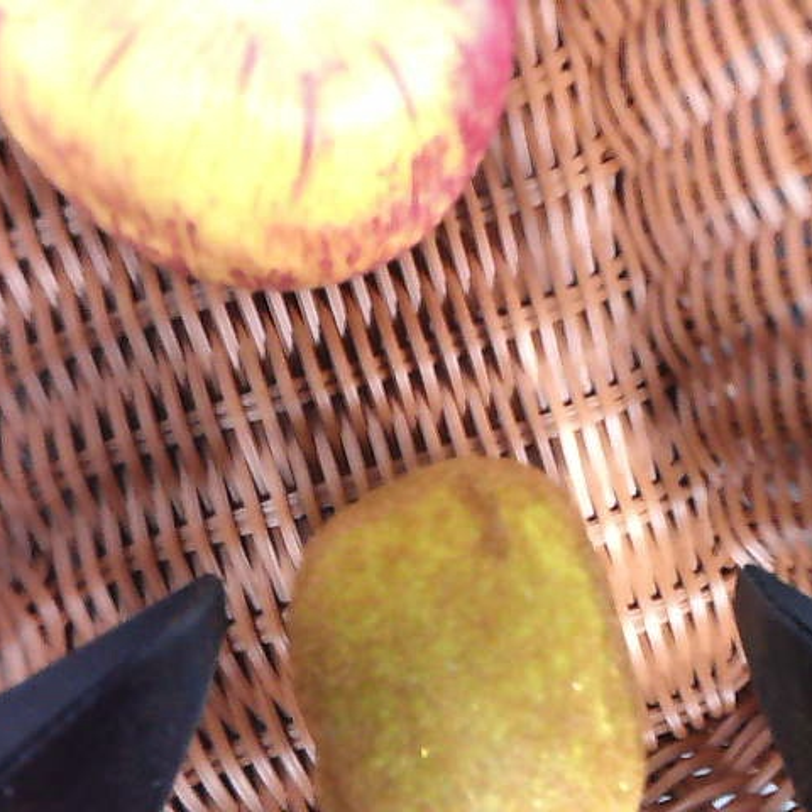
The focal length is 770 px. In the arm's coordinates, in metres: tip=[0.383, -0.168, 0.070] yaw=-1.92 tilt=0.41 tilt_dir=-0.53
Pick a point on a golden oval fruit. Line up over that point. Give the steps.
Golden oval fruit: at (467, 650)
Spot straight below the gripper: (489, 591)
Error right in the image ~ -0.004 m
Error up in the image ~ -0.006 m
Image right, in the arm's axes = (cos(yaw), sin(yaw)) = (cos(-1.92), sin(-1.92)) = (-0.342, -0.940)
Image up, in the arm's axes = (-sin(yaw), cos(yaw)) = (0.940, -0.342)
Move = error right * image right + error up * image up = -0.004 * (-0.342, -0.940) + (-0.006) * (0.940, -0.342) = (-0.004, 0.006) m
Target = tip + move = (0.383, -0.168) + (-0.004, 0.006) = (0.379, -0.162) m
Length of the move = sqrt((-0.004)**2 + 0.006**2) = 0.007 m
Lined up to begin with (within 0.02 m)? 0.007 < 0.02, so yes
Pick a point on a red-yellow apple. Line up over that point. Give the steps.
Red-yellow apple: at (252, 119)
Spot straight below the gripper: (489, 591)
Error right in the image ~ -0.030 m
Error up in the image ~ 0.061 m
Image right, in the arm's axes = (cos(yaw), sin(yaw)) = (cos(-1.92), sin(-1.92)) = (-0.342, -0.940)
Image up, in the arm's axes = (-sin(yaw), cos(yaw)) = (0.940, -0.342)
Move = error right * image right + error up * image up = -0.030 * (-0.342, -0.940) + 0.061 * (0.940, -0.342) = (0.068, 0.007) m
Target = tip + move = (0.383, -0.168) + (0.068, 0.007) = (0.451, -0.161) m
Length of the move = sqrt(0.068**2 + 0.007**2) = 0.068 m
Lined up to begin with (within 0.02 m)? 0.068 >= 0.02, so no
